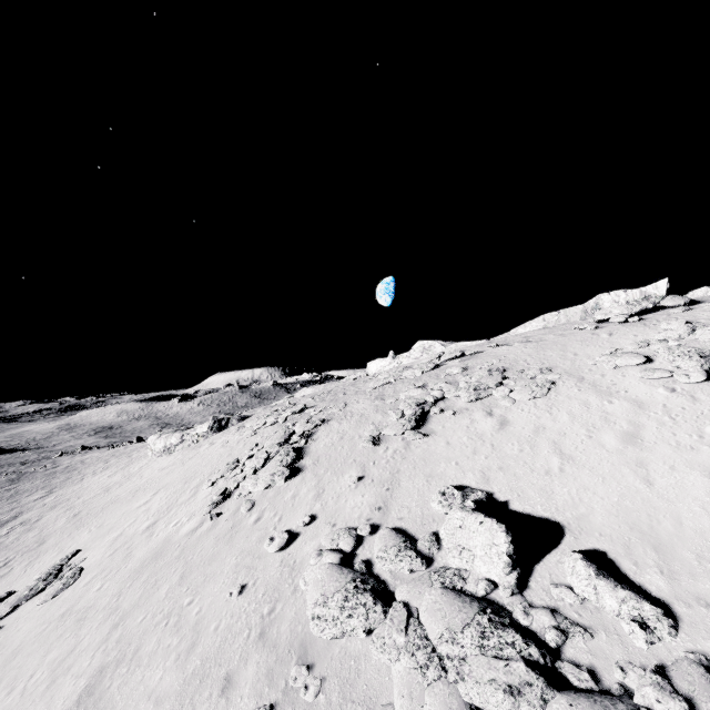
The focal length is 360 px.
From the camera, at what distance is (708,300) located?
21375mm

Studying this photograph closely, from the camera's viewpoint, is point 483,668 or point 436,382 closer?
point 483,668

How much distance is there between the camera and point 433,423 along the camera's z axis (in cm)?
1806

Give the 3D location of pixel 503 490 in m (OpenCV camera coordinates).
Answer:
(5.10, 4.68, 12.23)

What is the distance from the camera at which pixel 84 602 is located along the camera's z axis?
14.7 metres

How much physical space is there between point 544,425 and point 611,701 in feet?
31.4

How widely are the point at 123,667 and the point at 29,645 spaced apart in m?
6.18

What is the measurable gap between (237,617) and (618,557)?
10856mm

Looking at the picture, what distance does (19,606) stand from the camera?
1631 cm

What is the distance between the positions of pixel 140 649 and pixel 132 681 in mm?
1041

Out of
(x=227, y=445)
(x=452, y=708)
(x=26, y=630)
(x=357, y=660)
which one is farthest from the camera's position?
(x=227, y=445)

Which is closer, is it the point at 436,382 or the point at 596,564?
the point at 596,564

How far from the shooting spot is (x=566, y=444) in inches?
523

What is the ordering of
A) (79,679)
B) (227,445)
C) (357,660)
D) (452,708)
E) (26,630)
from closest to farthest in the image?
(452,708), (357,660), (79,679), (26,630), (227,445)

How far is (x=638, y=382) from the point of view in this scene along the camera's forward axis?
1516 cm

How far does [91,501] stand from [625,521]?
35889 mm

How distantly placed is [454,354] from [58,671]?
24980mm

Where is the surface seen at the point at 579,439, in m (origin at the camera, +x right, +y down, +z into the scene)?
(8.38, 3.17, 13.25)

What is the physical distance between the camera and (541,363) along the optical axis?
19.8 meters

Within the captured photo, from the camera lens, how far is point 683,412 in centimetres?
1271

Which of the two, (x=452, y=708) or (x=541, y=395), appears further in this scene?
(x=541, y=395)

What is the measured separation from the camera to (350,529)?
12594 mm

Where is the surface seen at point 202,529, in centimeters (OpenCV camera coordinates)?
(-708, 811, 1648)
